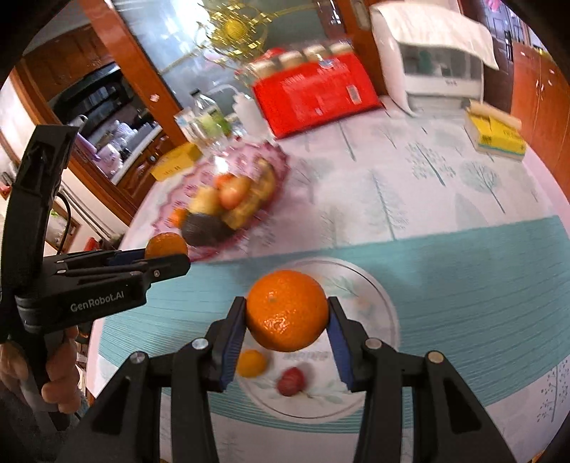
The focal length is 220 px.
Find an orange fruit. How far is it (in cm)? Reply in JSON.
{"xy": [288, 307], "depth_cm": 9.9}
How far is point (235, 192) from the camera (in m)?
0.335
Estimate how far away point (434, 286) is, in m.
0.207
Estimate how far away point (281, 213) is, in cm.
34.9
